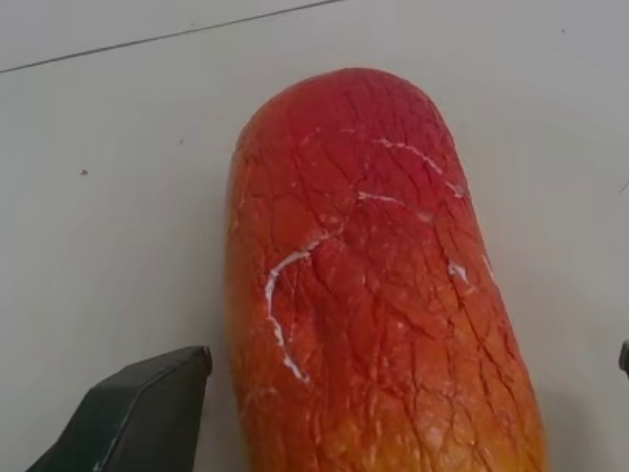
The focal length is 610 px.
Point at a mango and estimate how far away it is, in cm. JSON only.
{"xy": [387, 395], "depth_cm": 7.2}
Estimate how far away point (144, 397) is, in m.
0.070
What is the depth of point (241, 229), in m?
0.091
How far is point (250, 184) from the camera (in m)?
0.094
